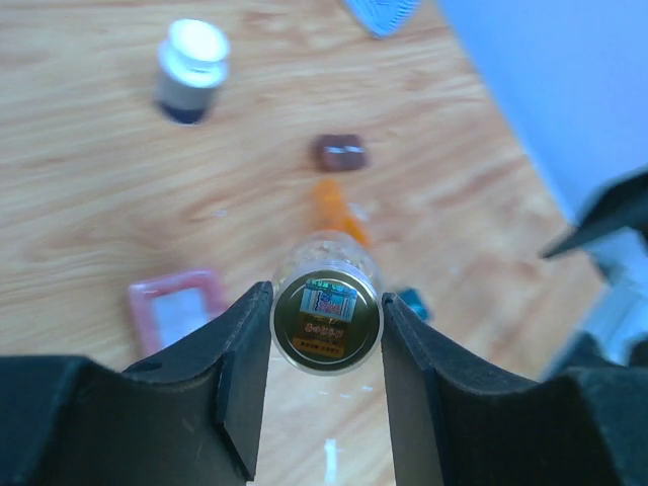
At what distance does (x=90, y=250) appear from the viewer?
307mm

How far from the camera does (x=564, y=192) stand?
2.363 feet

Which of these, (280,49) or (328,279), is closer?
(328,279)

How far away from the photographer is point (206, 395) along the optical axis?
6.8cm

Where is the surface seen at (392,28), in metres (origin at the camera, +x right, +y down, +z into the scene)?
(0.090, -0.317, 0.571)

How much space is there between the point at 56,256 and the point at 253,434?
0.878 feet

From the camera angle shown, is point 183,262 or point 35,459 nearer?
point 35,459

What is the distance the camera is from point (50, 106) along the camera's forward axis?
326 mm

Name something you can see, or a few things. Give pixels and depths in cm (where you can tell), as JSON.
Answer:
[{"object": "white cap", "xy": [190, 64], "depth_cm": 31.2}, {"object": "pink case", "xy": [177, 307], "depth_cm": 31.4}, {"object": "clear pill bottle", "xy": [326, 305]}, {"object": "teal case", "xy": [414, 302]}, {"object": "brown case", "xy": [341, 152], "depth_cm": 43.1}, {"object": "orange case", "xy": [336, 208], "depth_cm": 40.2}]

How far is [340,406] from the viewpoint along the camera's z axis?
0.365 meters

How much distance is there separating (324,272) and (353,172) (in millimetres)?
343

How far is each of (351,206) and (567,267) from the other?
15.33 inches

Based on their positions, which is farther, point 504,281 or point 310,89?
point 504,281

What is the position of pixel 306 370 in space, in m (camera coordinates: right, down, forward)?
(-0.008, 0.043, 0.137)

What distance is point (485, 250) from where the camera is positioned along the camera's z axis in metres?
0.529

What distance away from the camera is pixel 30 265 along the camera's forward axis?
0.286m

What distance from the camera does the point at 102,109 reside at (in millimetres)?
345

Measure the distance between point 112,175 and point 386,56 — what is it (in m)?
0.407
